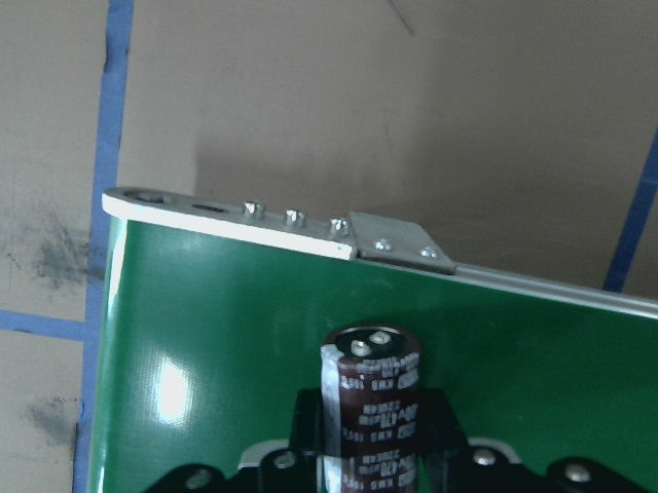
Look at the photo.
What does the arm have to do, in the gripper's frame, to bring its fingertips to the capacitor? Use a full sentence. Using the gripper's own axes, the move from the fingertips to the capacitor is 0.2 centimetres left, 2.4 centimetres up and 2.6 centimetres back.
